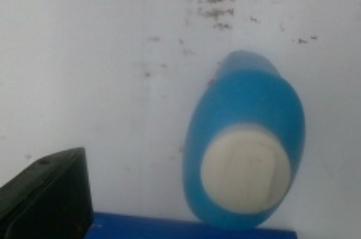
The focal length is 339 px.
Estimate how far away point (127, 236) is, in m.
0.31
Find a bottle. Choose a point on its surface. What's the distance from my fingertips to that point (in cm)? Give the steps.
Where the fingertips would meet: pixel (237, 162), depth ≈ 11.4 cm
Bottle: pixel (245, 148), depth ≈ 11.7 cm
Forward = object depth − fingertip depth = 11.7 − 11.4 = 0.3 cm
Right of the fingertips ≈ 0.3 cm
Down from the fingertips ≈ -0.5 cm
Straight-line distance = √(forward² + right² + down²) = √(0.3² + 0.3² + (-0.5)²) = 0.7 cm
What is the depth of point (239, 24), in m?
0.29
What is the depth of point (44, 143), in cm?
32.8
